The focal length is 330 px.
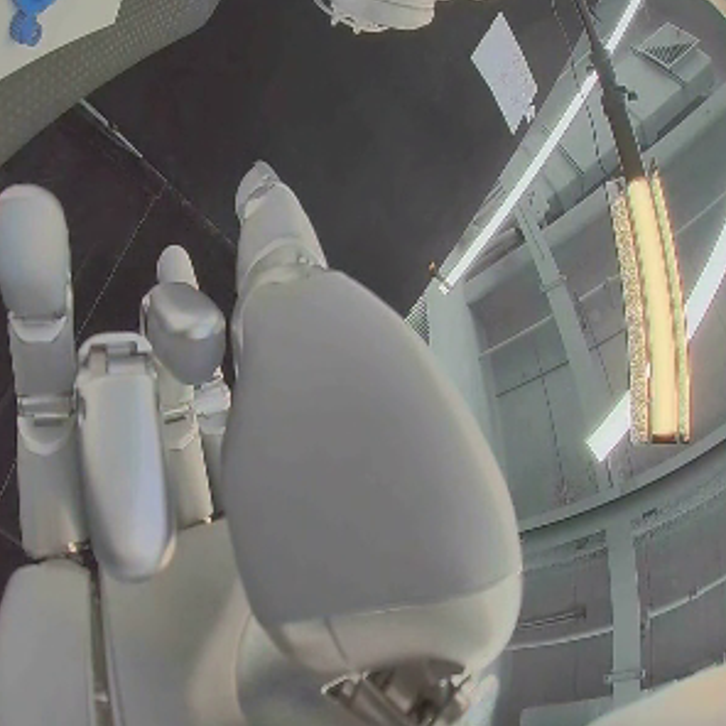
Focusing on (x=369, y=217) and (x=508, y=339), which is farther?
(x=508, y=339)

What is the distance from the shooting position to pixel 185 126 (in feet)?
2.448

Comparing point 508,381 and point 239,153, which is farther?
point 508,381

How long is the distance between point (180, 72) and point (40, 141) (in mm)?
434

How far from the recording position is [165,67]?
26.06 inches

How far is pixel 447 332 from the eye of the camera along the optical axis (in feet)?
8.903

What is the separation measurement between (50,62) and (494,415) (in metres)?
3.300

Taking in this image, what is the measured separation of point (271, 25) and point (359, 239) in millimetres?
647

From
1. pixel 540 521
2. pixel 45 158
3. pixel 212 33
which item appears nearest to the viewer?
pixel 45 158

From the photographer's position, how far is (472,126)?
1.103 metres

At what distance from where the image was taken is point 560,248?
2.953m

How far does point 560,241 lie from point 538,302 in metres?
0.565

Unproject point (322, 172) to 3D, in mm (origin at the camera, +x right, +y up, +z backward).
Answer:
(-116, 498, -1006)

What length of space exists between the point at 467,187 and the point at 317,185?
23.60 inches

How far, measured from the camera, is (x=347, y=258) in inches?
46.11

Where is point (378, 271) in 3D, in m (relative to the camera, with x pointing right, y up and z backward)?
(0.066, 0.276, -1.245)

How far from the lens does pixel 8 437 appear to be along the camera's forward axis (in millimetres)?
414

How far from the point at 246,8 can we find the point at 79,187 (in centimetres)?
62.9

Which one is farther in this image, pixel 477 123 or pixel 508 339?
pixel 508 339

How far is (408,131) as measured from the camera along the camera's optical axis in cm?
104.2

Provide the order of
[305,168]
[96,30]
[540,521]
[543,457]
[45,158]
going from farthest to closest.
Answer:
[543,457], [540,521], [305,168], [45,158], [96,30]

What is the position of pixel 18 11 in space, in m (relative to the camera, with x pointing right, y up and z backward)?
(-0.226, 0.200, -0.084)

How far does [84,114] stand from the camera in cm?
54.5
